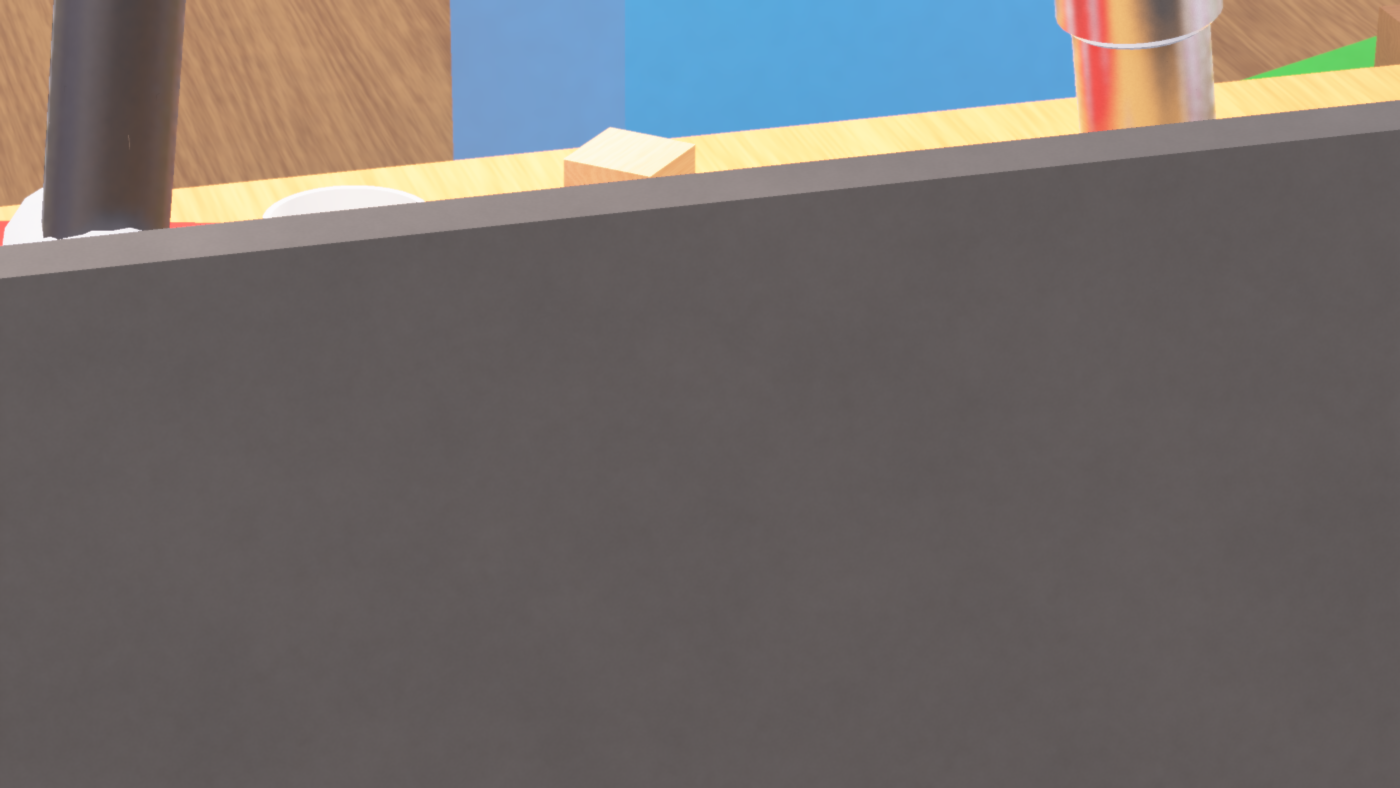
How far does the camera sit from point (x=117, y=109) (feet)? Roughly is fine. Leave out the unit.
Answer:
5
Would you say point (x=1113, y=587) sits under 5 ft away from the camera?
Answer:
yes
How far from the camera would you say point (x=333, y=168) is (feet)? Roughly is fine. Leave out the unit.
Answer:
14
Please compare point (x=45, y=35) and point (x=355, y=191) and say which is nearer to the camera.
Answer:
point (x=355, y=191)
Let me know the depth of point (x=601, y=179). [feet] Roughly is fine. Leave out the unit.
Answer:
6
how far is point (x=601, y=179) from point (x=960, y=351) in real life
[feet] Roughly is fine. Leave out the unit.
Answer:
3
